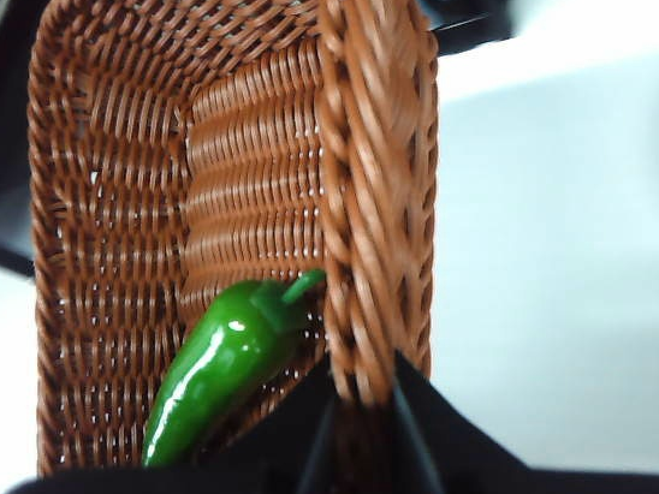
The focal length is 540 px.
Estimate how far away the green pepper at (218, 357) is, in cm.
19.0
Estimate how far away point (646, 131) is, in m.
0.319
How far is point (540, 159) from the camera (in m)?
0.350
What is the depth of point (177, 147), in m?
0.241
